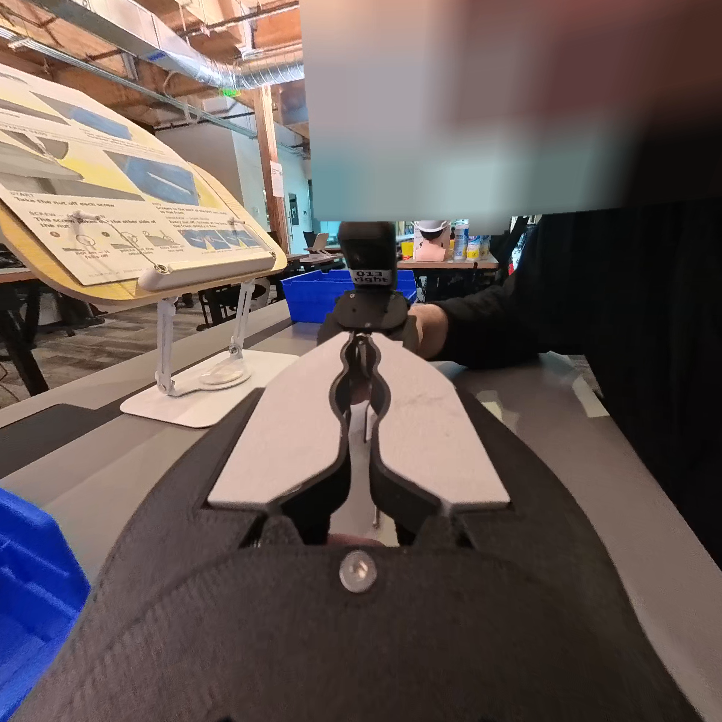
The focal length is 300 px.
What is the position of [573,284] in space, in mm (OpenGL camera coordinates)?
(254, 91, -362)

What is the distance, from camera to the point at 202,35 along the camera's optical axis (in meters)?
3.653

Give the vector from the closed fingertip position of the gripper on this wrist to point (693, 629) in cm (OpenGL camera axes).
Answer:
(18.2, -15.7, -2.3)

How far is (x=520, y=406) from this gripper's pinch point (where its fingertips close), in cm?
31.2

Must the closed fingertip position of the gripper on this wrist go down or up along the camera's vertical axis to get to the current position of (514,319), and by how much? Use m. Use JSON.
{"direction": "up", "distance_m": 0.050}

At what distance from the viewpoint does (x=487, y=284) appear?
6.550 feet

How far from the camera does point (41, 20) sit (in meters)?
3.137

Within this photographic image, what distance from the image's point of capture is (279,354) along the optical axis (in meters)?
0.556

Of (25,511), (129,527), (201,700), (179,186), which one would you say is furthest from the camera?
(179,186)

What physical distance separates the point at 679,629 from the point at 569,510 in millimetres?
204

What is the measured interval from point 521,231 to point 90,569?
2436 mm

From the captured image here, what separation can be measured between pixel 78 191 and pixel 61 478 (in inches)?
11.32

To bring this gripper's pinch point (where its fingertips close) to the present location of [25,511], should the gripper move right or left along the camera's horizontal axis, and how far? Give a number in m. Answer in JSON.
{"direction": "left", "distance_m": 0.143}

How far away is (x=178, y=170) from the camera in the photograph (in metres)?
0.460

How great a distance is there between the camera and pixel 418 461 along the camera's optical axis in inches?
2.80

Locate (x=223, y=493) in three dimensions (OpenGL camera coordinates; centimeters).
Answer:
(-2.9, -2.8, -6.4)

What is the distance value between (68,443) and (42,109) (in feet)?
1.284

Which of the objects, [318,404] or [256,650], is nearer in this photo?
[256,650]

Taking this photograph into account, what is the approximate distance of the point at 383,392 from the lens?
0.095m

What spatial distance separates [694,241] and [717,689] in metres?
0.260

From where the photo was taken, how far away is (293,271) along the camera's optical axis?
328.1 cm

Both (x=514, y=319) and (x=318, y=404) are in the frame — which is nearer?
(x=318, y=404)

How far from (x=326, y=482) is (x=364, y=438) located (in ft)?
0.874

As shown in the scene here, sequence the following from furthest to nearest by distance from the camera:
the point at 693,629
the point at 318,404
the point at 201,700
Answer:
the point at 693,629 → the point at 318,404 → the point at 201,700

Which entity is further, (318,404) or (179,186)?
(179,186)

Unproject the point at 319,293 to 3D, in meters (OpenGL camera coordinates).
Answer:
(-0.097, 0.156, -0.704)

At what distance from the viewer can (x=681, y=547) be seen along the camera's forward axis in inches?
8.15
